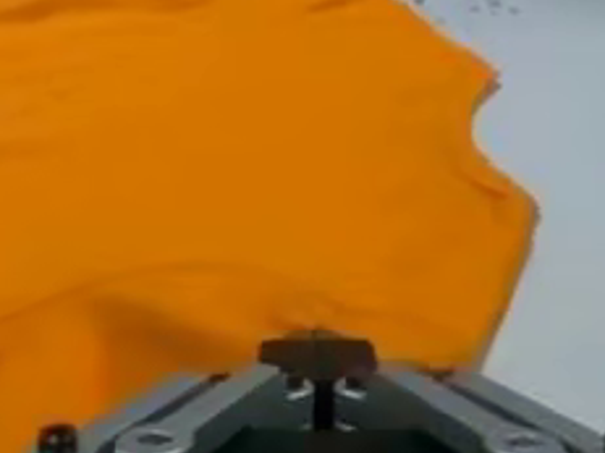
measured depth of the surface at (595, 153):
44.4 cm
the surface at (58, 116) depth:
45.1 cm
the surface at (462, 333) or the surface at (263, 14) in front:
The surface at (462, 333)
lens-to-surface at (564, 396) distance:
30.0 cm
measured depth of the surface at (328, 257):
35.2 cm
